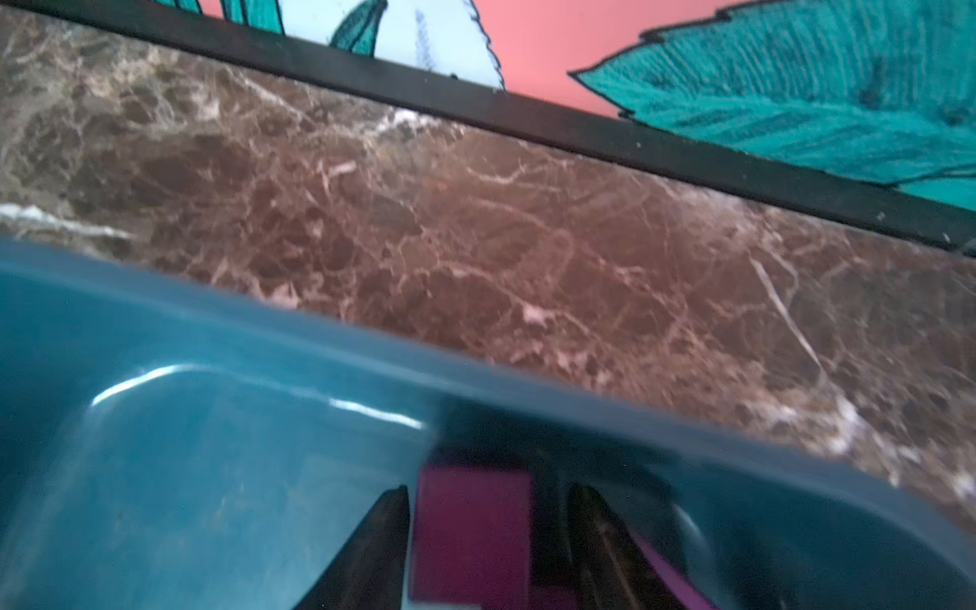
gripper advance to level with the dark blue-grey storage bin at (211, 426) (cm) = 2.2
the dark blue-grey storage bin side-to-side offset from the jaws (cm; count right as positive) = -9.1
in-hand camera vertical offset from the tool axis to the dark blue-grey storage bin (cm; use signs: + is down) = -0.6
